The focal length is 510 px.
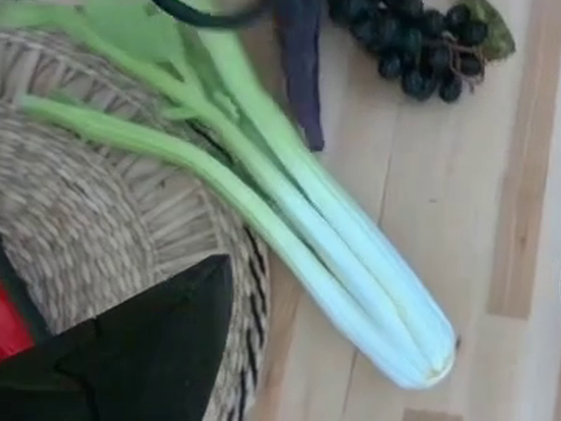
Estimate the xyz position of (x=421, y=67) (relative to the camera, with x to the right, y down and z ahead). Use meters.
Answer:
(0.100, -0.101, 0.344)

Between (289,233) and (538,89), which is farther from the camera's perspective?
(538,89)

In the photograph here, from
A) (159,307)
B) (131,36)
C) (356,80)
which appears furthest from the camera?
(356,80)

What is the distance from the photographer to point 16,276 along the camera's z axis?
307 millimetres

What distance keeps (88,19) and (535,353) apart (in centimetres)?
38.3

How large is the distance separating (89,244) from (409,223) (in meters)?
0.209

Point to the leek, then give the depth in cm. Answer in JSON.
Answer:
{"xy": [315, 240], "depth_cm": 31.3}

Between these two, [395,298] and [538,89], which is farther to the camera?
[538,89]

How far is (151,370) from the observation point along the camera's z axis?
0.252 feet

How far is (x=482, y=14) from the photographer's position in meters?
0.346

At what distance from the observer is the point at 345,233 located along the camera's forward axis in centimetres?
31.6

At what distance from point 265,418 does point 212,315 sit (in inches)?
10.28

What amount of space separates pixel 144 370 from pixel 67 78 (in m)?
0.296

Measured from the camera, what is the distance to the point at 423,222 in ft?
1.181

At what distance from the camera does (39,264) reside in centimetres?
31.5

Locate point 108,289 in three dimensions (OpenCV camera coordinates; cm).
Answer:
(-10.1, 4.6, 31.9)

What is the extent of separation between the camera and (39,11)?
0.325 meters

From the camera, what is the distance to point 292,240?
12.37 inches
